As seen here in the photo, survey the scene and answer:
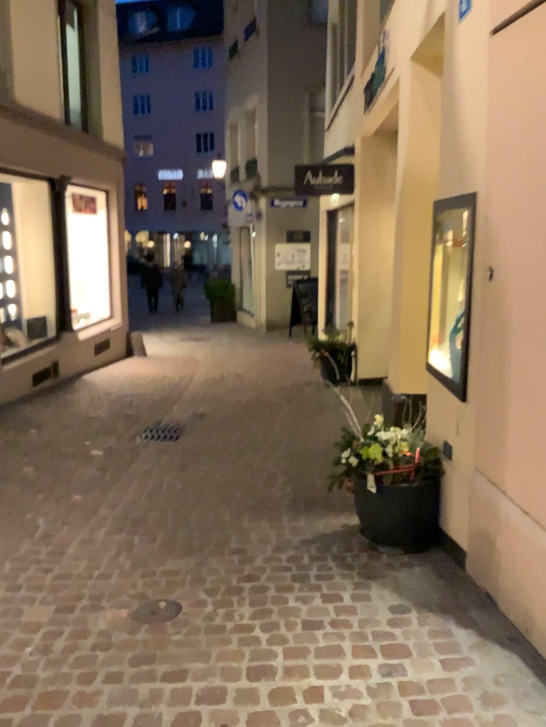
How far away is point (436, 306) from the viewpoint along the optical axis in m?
3.58

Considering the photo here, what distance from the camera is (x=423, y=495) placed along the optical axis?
3226 mm

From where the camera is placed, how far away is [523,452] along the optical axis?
2377mm

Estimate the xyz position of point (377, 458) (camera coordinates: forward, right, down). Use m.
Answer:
(3.18, 0.50, 0.45)

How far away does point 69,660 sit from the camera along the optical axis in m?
2.37

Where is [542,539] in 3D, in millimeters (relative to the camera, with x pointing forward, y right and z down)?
(2237, 904, 591)

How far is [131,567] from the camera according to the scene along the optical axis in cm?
313

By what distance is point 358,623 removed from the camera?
101 inches

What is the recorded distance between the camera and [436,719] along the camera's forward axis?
1.96 meters

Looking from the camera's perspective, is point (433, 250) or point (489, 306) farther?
point (433, 250)

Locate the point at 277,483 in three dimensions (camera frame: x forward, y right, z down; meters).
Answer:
(4.41, 0.03, 0.79)

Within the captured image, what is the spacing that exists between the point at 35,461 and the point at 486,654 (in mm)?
3593

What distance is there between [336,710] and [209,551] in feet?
4.47

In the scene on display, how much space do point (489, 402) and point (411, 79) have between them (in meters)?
1.85

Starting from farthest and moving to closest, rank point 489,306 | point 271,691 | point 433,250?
point 433,250, point 489,306, point 271,691

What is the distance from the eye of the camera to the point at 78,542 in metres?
3.44

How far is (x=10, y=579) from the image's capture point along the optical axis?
3.02 m

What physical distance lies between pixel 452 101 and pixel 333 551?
226 cm

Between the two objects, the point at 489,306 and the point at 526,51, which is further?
the point at 489,306

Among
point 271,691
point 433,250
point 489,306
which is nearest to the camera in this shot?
point 271,691

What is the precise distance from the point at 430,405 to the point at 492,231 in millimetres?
1225

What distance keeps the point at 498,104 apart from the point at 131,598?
2458mm

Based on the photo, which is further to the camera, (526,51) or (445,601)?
(445,601)
